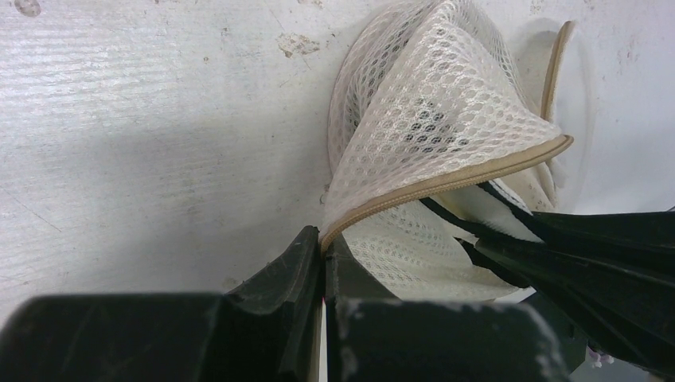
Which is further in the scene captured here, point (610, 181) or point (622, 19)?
point (610, 181)

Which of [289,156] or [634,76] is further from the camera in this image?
[634,76]

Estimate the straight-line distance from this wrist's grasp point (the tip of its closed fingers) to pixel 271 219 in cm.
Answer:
3.9

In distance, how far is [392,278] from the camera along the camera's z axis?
0.545ft

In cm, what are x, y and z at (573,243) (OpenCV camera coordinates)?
(9.9, 2.0, 14.2)

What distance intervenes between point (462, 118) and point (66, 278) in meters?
0.162

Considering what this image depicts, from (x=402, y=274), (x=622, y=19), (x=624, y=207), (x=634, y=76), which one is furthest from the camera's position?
(x=624, y=207)

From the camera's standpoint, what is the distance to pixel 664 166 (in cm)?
45.9

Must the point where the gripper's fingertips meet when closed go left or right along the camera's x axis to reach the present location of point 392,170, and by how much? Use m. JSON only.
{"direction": "right", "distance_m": 0.024}

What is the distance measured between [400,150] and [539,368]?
0.314 feet

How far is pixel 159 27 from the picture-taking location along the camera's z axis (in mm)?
137

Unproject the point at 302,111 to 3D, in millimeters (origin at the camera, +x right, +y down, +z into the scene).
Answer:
(-17, -42, 175)

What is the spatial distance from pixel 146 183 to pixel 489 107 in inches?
5.39

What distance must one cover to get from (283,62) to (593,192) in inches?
14.31

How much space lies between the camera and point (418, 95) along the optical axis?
120 mm

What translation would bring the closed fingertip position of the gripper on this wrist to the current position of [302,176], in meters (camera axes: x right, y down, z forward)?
(-0.012, -0.027, 0.032)

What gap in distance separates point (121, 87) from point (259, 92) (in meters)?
0.056

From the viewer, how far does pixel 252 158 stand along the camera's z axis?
166 millimetres

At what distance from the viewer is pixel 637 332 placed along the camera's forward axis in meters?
0.129

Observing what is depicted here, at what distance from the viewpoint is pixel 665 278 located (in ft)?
0.409

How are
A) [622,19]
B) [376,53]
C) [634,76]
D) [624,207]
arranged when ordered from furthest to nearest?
[624,207]
[634,76]
[622,19]
[376,53]

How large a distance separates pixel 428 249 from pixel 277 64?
116 mm

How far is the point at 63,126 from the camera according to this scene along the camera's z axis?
126 millimetres

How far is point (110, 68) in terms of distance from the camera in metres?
0.131

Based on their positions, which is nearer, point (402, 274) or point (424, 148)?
point (424, 148)

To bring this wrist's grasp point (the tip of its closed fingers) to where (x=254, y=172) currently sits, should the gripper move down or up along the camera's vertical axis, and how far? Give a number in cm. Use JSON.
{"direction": "up", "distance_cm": 2.8}

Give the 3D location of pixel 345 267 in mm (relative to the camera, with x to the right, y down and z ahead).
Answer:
(3, 20, 96)
